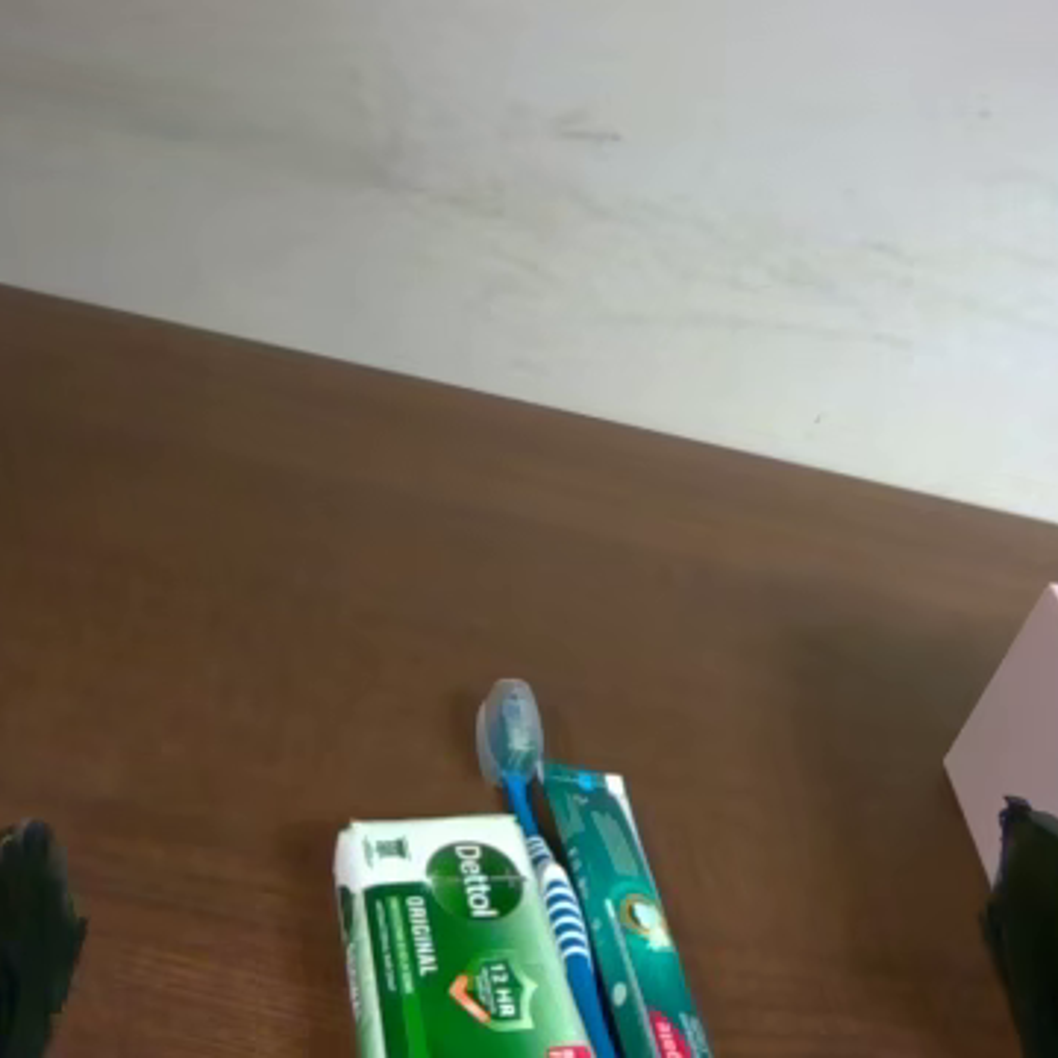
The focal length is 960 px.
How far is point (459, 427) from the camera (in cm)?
57.5
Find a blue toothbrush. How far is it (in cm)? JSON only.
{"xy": [509, 736], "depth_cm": 33.0}
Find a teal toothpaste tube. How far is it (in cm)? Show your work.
Position in the image: (633, 941)
Edge pixels: (592, 922), (659, 900)
Size in pixels = √((659 − 592)² + (922 − 900)²) = 71 px
True size ≈ 2.1 cm
Distance from the camera = focal length × true size / size in pixels = 960 × 2.1 / 71 = 28.4 cm
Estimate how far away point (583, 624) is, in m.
0.429
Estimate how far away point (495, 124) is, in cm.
54.6
